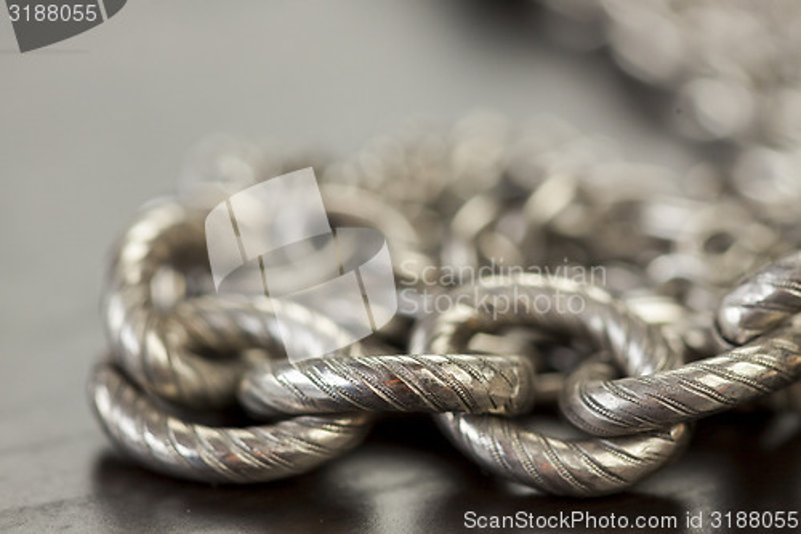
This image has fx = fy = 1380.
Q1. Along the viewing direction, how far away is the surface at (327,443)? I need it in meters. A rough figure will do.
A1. 0.07 m.

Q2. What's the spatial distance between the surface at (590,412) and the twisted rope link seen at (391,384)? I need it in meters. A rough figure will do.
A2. 0.01 m.

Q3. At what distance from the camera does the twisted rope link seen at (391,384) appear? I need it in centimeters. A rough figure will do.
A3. 7 cm.

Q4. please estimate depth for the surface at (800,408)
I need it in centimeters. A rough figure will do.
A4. 8 cm.

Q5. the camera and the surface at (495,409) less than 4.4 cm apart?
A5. No.

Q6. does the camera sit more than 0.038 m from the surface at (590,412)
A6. Yes.

